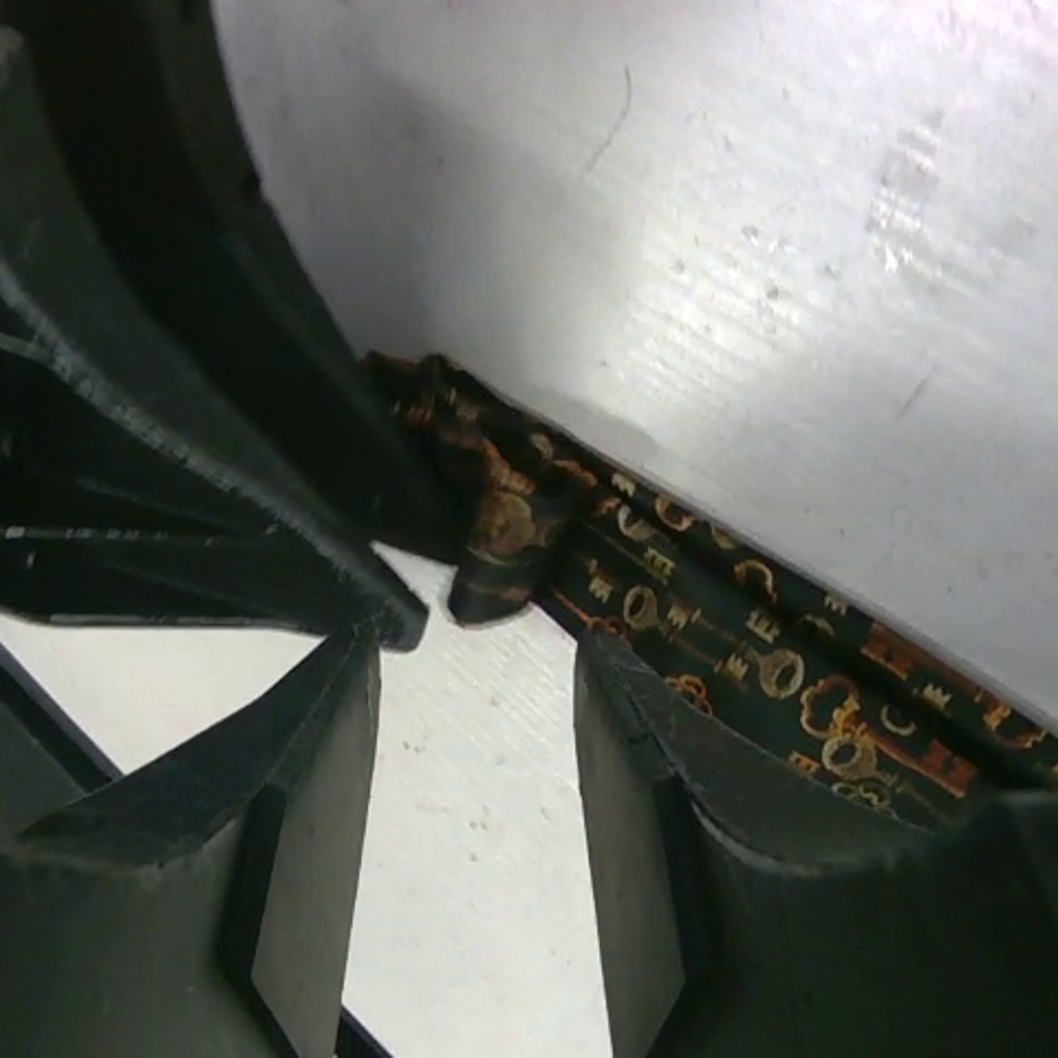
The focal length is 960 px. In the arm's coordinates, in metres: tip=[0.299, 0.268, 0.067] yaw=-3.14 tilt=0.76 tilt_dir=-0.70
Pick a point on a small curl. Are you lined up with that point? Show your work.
Small curl: at (503, 541)
Going straight down, the gripper lands at: (622, 541)
Gap right in the image ≈ -0.020 m
Gap up in the image ≈ -0.002 m
Image right, in the arm's axes = (cos(yaw), sin(yaw)) = (cos(-3.14), sin(-3.14)) = (-1.000, -0.002)
Image up, in the arm's axes = (-sin(yaw), cos(yaw)) = (0.002, -1.000)
Move = gap right × image right + gap up × image up = -0.020 × (-1.000, -0.002) + (-0.002) × (0.002, -1.000) = (0.020, 0.002) m
Target = tip + move = (0.299, 0.268) + (0.020, 0.002) = (0.319, 0.270) m
Length of the move = √(0.020² + 0.002²) = 0.02010 m
Lined up (within 0.02 m)? 0.02010 ≥ 0.02, so no
